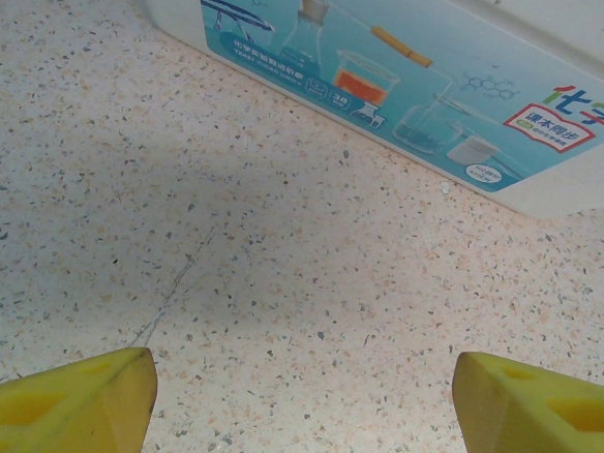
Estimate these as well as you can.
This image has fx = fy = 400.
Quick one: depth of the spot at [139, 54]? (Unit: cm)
23.4
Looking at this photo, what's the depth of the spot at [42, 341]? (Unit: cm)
18.9
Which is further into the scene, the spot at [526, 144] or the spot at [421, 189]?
spot at [421, 189]
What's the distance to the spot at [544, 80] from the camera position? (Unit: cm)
14.6
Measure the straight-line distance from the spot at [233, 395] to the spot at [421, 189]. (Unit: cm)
15.6
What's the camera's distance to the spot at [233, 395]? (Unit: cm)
19.6
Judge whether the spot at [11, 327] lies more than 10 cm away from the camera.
Yes.
